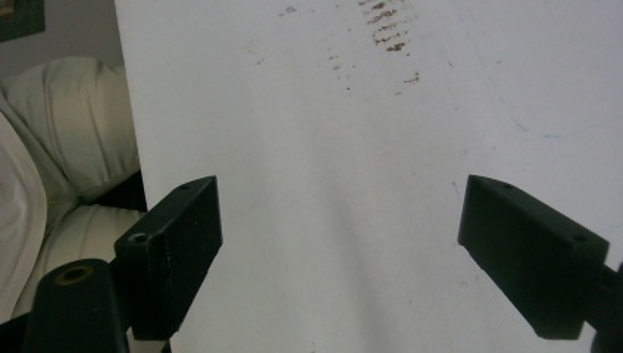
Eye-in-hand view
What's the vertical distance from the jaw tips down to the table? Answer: 131 millimetres.
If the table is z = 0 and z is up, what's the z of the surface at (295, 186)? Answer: 0 millimetres.
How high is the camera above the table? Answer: 241 millimetres.
